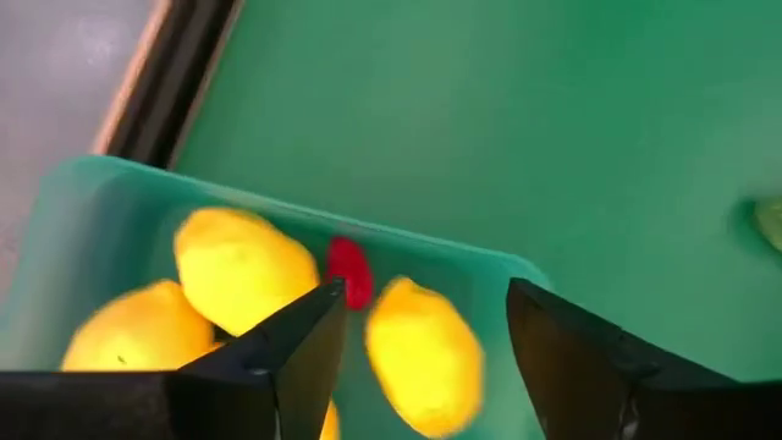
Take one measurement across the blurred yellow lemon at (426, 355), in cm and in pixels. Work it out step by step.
Real span ≈ 4.6 cm
Endpoints: (382, 390), (467, 324)
Span in pixels = √((467 - 382)² + (390 - 324)²) = 108 px
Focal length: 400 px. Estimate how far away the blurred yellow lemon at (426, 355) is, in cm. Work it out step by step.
Depth = focal length · real span / span in pixels = 400 · 4.6 / 108 = 17.0 cm
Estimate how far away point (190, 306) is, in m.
0.16
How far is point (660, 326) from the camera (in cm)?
22.4
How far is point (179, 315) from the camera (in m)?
0.15
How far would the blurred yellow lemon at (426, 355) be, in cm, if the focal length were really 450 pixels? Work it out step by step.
Depth = focal length · real span / span in pixels = 450 · 4.6 / 108 = 19.2 cm
